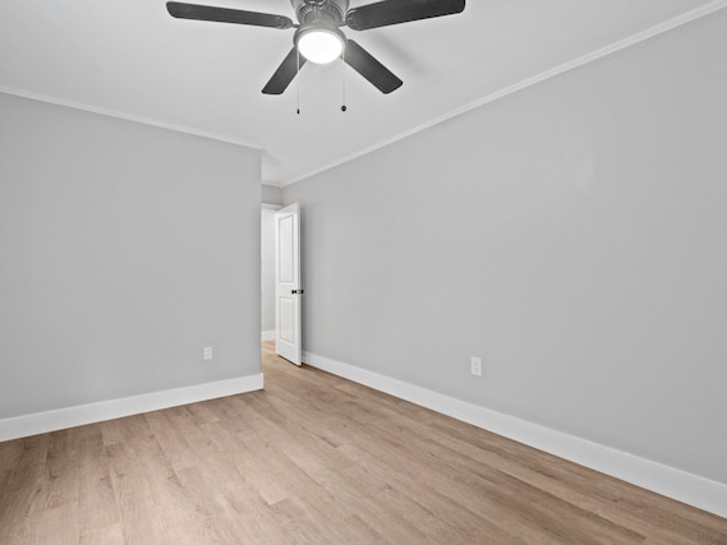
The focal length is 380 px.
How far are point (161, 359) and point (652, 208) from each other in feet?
12.1

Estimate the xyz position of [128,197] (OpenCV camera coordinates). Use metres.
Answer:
(-1.96, -0.63, 3.19)

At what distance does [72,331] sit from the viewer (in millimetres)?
2924

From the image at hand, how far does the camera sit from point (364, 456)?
242 cm

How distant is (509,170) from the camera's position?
274 cm

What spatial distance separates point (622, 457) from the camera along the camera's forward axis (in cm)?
215

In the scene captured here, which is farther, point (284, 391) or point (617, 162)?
point (284, 391)

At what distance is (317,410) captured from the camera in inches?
127

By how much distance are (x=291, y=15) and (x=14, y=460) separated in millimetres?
3083

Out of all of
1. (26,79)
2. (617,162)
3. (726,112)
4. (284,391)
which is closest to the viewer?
(726,112)

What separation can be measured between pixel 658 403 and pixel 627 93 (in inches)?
67.3

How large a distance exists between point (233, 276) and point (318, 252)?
1257 millimetres

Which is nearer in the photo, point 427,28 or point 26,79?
point 427,28

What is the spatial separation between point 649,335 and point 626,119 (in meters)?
1.21

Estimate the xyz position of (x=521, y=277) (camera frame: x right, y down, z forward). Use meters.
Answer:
(1.09, 0.03, 2.65)

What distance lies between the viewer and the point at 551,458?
239 cm

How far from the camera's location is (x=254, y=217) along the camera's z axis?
12.7 feet

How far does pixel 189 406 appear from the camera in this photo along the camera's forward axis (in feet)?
11.0

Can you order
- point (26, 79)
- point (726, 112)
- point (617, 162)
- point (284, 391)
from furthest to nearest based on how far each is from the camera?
point (284, 391)
point (26, 79)
point (617, 162)
point (726, 112)

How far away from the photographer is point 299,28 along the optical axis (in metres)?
1.72

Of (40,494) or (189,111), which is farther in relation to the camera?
(189,111)

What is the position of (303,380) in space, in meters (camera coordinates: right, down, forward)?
(-0.65, 1.17, 4.13)

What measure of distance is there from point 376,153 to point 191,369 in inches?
107
